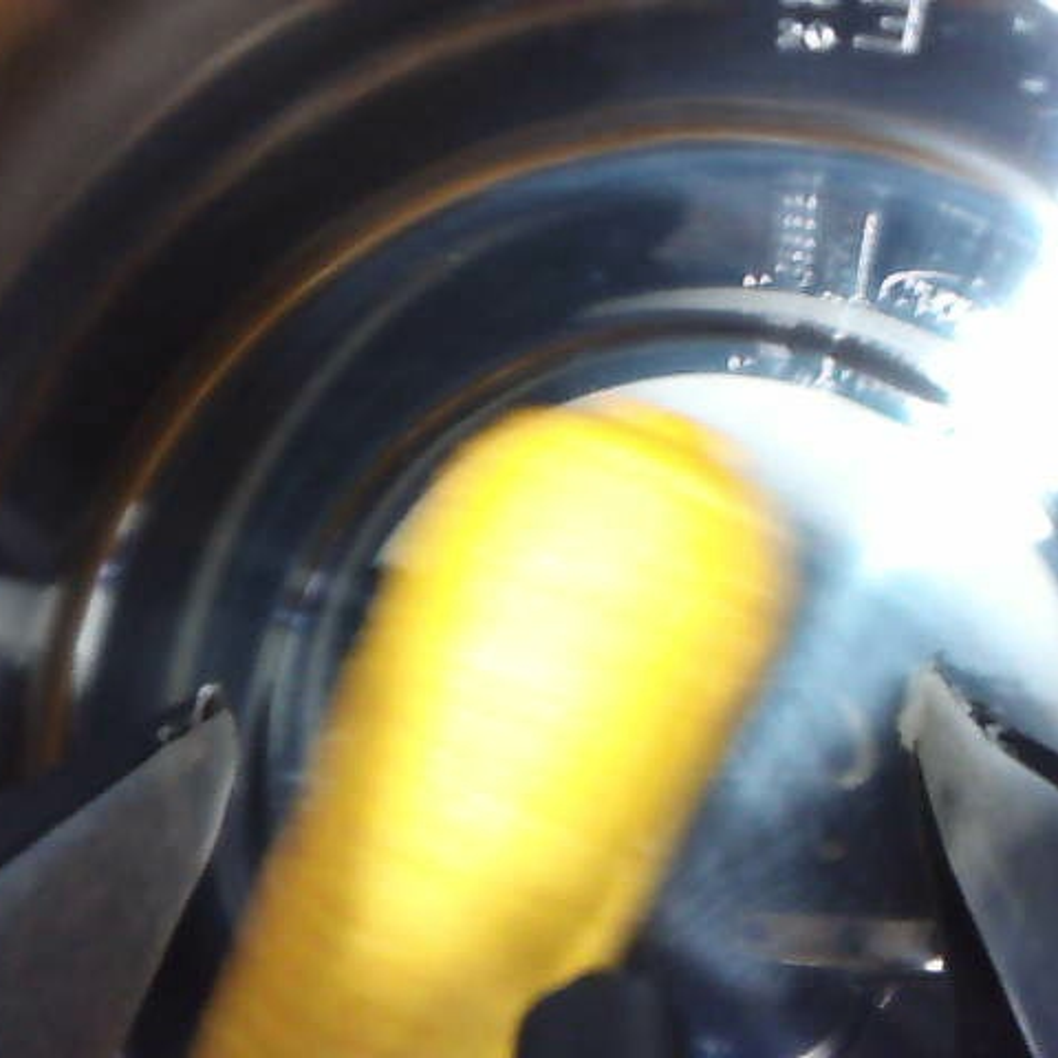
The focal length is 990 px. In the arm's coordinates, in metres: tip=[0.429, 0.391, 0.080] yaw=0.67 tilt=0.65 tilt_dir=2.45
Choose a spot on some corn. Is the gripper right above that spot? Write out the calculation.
Corn: at (523, 774)
Where the gripper would land: (583, 717)
Offset right in the image ≈ -0.004 m
Offset up in the image ≈ -0.008 m
Image right, in the arm's axes = (cos(yaw), sin(yaw)) = (cos(0.67), sin(0.67)) = (0.784, 0.621)
Image up, in the arm's axes = (-sin(yaw), cos(yaw)) = (-0.621, 0.784)
Move = offset right × image right + offset up × image up = -0.004 × (0.784, 0.621) + (-0.008) × (-0.621, 0.784) = (0.002, -0.009) m
New position = tip + move = (0.429, 0.391) + (0.002, -0.009) = (0.431, 0.382) m
Length of the move = √(0.002² + (-0.009)²) = 0.009 m
Lined up (within 0.02 m)? 0.009 < 0.02, so yes
